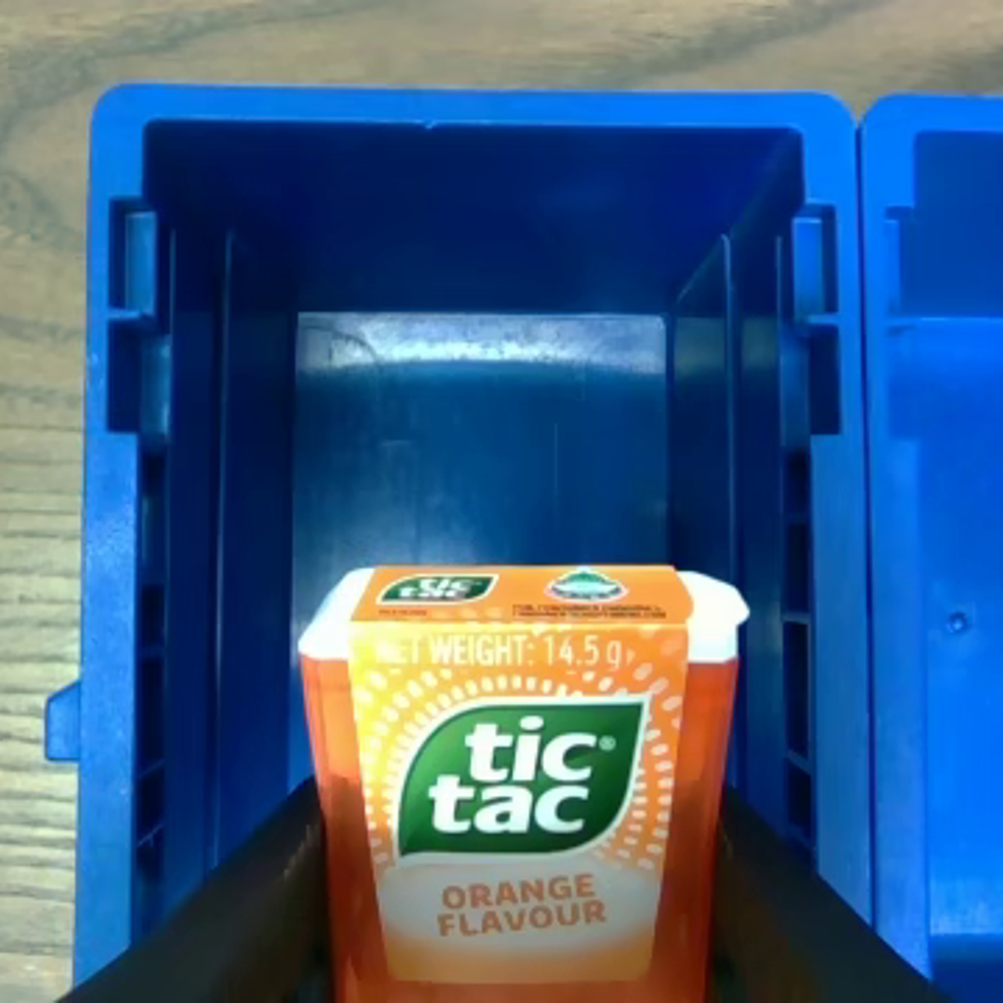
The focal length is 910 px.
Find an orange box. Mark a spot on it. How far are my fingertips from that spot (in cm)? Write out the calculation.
Where the fingertips would meet: pixel (505, 838), depth: about 9.6 cm
Orange box: pixel (516, 686), depth: about 7.3 cm
Ahead = object depth - fingertip depth = 7.3 - 9.6 = -2.3 cm
Right of the fingertips: about 0.1 cm
Down from the fingertips: about -2.1 cm
Total distance = sqrt(ahead^2 + right^2 + down^2) = sqrt((-2.3)^2 + 0.1^2 + (-2.1)^2) = 3.1 cm
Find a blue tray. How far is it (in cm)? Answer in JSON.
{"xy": [494, 335], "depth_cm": 19.4}
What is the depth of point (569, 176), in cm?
12.8
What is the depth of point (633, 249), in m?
0.156
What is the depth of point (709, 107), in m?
0.115
